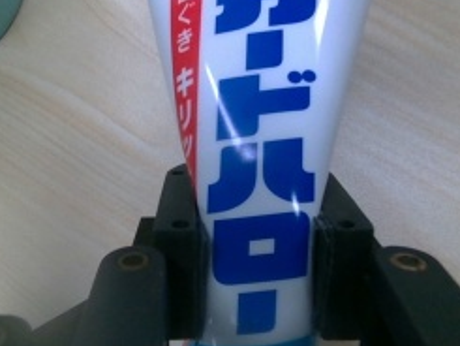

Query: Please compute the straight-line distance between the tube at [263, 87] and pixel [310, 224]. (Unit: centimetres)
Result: 2.9
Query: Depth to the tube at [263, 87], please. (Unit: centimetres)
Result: 7.8
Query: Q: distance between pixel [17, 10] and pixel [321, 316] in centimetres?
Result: 16.0
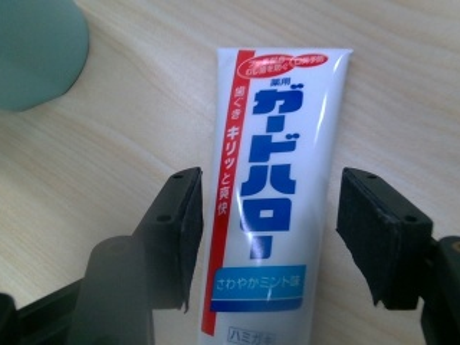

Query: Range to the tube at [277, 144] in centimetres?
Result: 12.0
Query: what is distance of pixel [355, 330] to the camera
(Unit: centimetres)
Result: 12.9
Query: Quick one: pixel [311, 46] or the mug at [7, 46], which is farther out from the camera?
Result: pixel [311, 46]
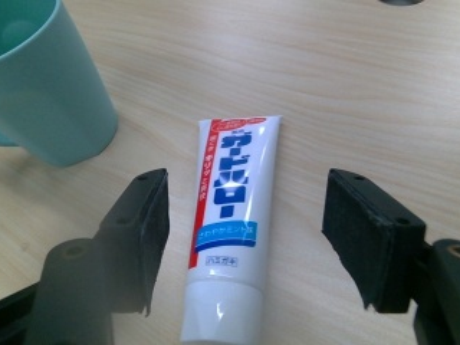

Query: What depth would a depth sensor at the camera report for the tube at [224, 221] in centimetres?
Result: 16.2
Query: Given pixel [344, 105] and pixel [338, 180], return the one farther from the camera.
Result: pixel [344, 105]
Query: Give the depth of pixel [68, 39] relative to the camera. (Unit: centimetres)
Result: 18.0
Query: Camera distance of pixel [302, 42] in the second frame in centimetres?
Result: 14.9
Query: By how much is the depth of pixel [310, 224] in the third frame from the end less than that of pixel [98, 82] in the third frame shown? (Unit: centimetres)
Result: 14.0
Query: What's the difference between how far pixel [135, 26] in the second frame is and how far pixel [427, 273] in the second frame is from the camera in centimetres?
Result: 10.0
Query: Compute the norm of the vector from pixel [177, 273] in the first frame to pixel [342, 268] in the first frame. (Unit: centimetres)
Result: 3.1
